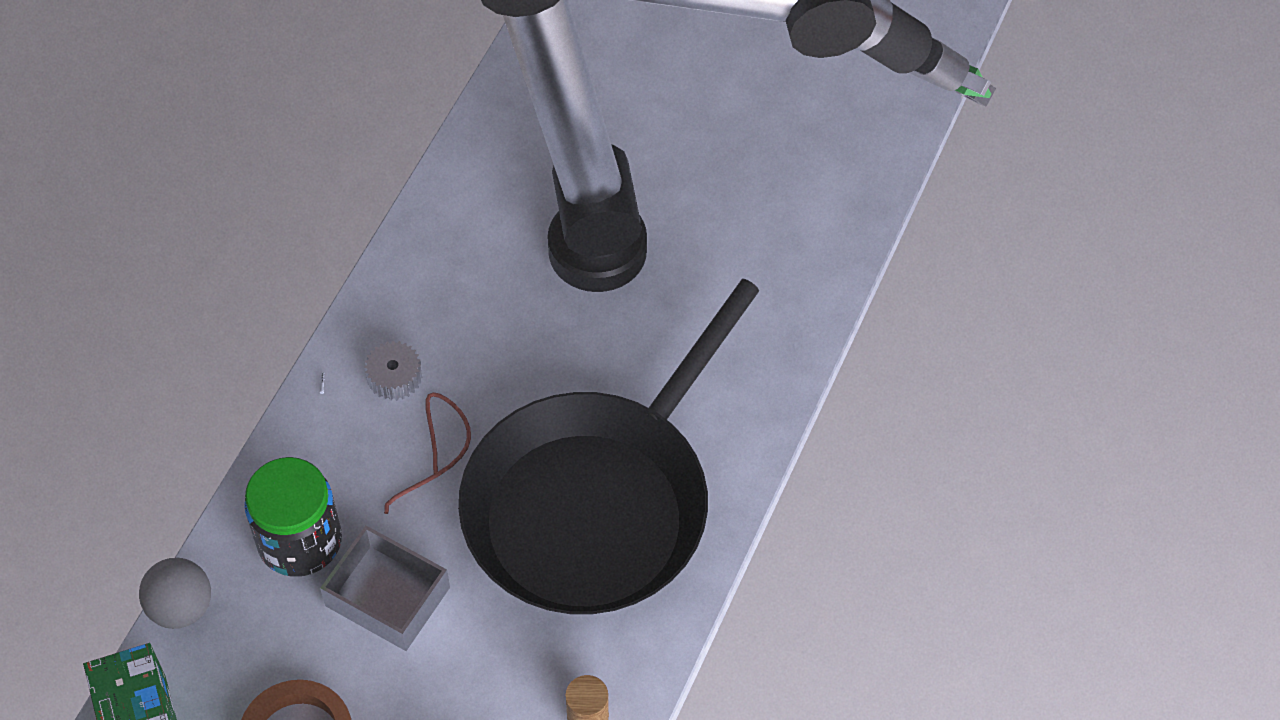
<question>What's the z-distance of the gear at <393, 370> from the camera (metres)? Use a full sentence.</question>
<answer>The camera is separated from the gear at <393, 370> by 2.21 metres.</answer>
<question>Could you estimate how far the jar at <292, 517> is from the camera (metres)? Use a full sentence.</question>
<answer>Along the camera's viewing axis, the jar at <292, 517> is 2.03 metres out.</answer>
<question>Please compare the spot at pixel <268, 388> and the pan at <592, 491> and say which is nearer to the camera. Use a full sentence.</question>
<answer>For the spot at pixel <268, 388> versus the pan at <592, 491>, closer to the camera is the pan at <592, 491>.</answer>
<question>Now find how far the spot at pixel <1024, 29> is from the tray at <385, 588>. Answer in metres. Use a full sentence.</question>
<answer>The spot at pixel <1024, 29> lies at a distance from the tray at <385, 588> of about 1.57 metres.</answer>
